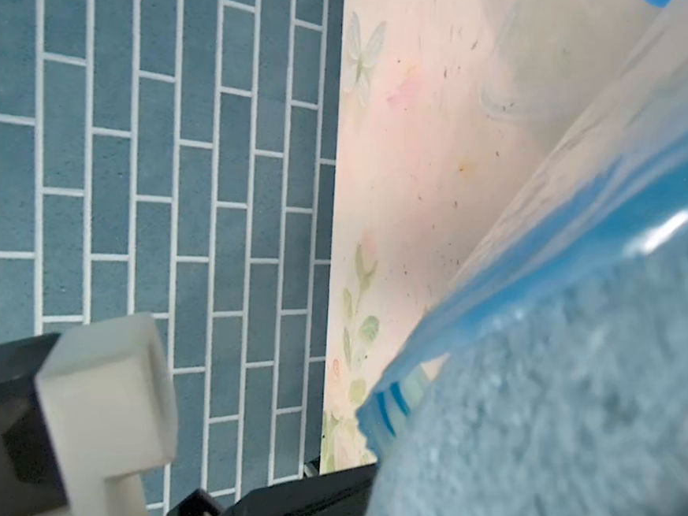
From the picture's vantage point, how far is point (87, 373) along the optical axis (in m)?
0.119

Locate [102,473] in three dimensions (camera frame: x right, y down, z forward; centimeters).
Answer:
(-4.9, 4.3, 12.4)

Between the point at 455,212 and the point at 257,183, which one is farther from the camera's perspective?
the point at 257,183

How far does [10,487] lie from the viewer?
0.420 feet

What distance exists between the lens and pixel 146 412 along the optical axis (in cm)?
12.3

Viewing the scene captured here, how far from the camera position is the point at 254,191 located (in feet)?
2.248

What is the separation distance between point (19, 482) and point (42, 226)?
540 mm

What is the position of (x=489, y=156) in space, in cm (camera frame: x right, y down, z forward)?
(10.8, -6.9, 37.4)

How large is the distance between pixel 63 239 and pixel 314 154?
283mm

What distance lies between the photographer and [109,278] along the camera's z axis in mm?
638

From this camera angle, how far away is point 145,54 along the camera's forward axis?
0.629m

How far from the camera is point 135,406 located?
12.2 cm

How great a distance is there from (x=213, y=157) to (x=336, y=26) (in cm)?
22.1

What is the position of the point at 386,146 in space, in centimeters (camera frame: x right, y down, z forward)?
(4.7, -10.3, 53.3)

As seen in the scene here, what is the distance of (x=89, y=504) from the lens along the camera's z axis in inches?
4.93

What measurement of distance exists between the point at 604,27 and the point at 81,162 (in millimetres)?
532

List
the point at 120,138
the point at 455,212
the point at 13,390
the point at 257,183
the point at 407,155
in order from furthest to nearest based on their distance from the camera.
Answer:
1. the point at 257,183
2. the point at 120,138
3. the point at 407,155
4. the point at 455,212
5. the point at 13,390

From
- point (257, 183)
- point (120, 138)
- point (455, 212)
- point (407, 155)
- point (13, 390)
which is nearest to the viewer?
point (13, 390)

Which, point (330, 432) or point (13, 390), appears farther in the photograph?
point (330, 432)

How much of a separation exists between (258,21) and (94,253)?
306 mm

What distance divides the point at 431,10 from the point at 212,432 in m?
0.523

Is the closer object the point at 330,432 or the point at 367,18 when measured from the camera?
the point at 367,18

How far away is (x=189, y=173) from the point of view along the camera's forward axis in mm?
657
